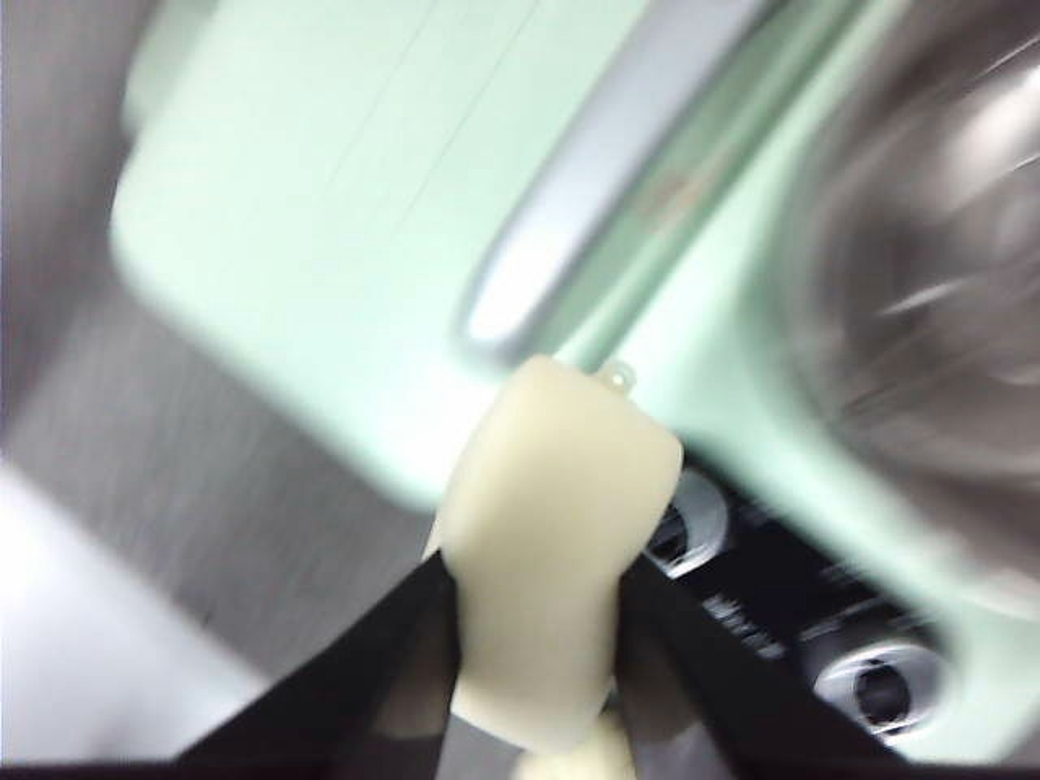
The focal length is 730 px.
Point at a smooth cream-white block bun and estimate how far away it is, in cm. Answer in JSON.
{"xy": [564, 475], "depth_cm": 11.4}
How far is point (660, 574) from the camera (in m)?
0.11
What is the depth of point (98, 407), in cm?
34.4
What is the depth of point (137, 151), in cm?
22.8
